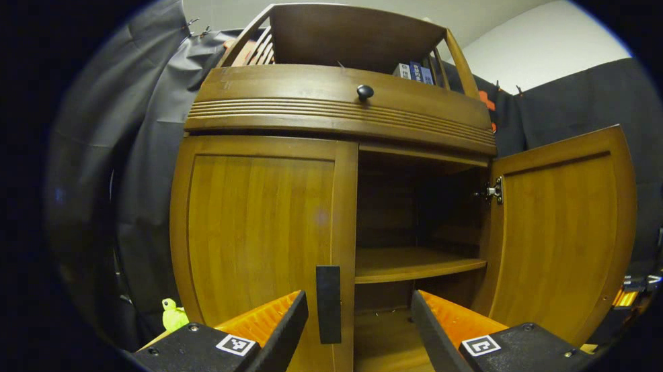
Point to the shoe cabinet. (335,126)
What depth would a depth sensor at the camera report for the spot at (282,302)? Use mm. about 122mm
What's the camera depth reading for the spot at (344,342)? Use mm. about 226mm
